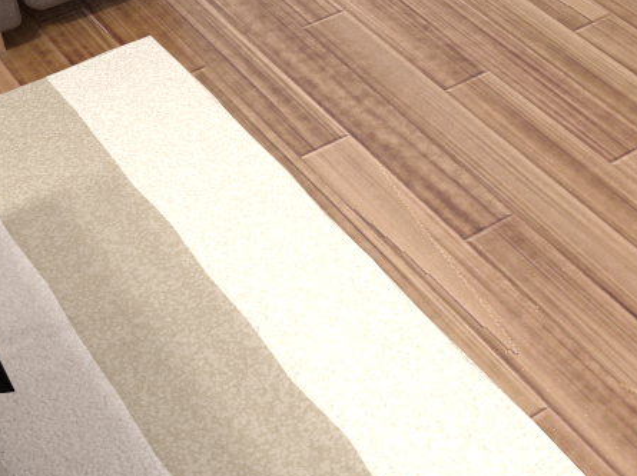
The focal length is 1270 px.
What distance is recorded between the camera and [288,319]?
5.27 feet

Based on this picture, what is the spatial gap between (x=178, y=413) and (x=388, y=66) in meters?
0.72

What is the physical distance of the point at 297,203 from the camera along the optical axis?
1.76 metres

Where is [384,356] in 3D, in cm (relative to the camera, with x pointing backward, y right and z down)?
(-155, 8, 14)

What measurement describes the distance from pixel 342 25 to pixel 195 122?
329 mm

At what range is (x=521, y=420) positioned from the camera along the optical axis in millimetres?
1454

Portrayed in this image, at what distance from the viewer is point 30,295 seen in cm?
169

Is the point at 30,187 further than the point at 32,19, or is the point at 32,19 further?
the point at 32,19

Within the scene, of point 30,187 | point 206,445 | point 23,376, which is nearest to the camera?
point 206,445

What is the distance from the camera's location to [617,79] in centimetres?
191

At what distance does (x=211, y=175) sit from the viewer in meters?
1.83

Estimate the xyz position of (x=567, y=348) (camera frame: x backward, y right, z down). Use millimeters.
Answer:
(-1535, 303, 135)

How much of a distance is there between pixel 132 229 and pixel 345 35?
1.74 ft

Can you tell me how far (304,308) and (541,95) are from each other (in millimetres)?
546

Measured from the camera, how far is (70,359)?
1.60 meters

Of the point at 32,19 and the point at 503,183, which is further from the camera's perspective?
the point at 32,19

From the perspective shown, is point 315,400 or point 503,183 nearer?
point 315,400

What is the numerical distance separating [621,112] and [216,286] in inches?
25.9

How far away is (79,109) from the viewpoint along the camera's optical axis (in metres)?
1.98

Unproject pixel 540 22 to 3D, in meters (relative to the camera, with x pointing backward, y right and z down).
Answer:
(-2.04, 0.36, -0.35)

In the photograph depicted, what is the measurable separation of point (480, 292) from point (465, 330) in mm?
68

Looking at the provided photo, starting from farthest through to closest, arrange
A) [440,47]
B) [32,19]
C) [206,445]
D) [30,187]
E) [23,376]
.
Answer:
1. [32,19]
2. [440,47]
3. [30,187]
4. [23,376]
5. [206,445]

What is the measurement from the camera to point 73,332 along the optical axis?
163cm
